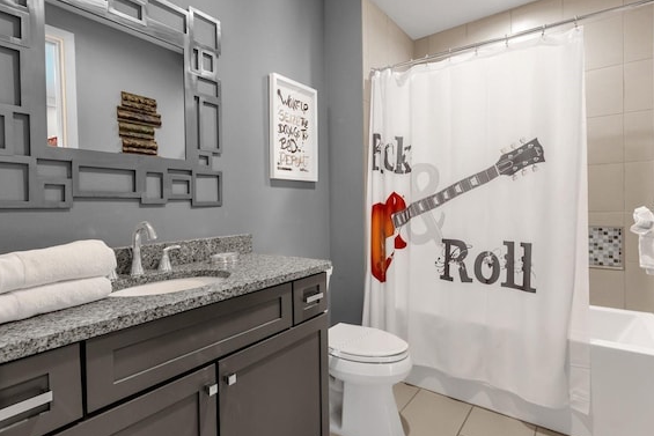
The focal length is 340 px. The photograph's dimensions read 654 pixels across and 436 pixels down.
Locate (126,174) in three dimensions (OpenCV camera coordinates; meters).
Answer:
(-0.77, -0.17, 1.30)

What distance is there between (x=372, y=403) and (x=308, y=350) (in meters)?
0.56

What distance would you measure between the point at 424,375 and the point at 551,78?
5.87 ft

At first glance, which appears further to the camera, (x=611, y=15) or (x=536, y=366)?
(x=611, y=15)

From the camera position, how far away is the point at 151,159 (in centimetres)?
136

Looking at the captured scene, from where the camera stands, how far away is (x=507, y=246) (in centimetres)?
180

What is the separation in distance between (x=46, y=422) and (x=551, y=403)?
197 cm

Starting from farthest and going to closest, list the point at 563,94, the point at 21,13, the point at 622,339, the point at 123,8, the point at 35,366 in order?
the point at 622,339
the point at 563,94
the point at 123,8
the point at 21,13
the point at 35,366

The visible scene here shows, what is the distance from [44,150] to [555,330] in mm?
2223

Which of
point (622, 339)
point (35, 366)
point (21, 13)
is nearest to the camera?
point (35, 366)

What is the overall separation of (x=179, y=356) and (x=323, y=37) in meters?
2.17

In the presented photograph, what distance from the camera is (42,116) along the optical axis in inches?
42.1

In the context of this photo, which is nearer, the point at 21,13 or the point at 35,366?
the point at 35,366

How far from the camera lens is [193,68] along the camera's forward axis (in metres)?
1.51

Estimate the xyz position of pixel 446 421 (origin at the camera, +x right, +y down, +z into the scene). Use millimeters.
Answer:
(620, 1058, 1823)

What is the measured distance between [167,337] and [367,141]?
173 cm

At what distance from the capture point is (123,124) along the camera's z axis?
4.19 feet

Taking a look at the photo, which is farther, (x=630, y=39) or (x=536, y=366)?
(x=630, y=39)

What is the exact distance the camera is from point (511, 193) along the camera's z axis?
1.78 meters

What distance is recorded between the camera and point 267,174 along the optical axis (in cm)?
190

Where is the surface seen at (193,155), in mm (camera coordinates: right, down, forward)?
(-594, -280, 1504)

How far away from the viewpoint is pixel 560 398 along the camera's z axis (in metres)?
1.67

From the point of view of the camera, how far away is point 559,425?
1.73 m
